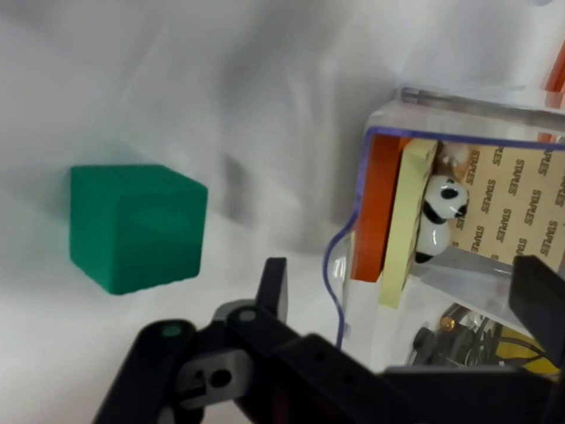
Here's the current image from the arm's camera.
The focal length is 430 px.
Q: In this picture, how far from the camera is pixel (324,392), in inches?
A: 3.2 inches.
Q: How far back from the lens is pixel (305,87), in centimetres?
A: 19.2 centimetres.
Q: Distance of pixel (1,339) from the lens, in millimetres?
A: 137 millimetres.
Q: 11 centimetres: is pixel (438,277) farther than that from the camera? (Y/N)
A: Y.
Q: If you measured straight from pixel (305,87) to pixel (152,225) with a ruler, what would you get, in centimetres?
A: 10.1 centimetres.
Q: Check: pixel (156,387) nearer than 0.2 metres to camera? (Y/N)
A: Y.
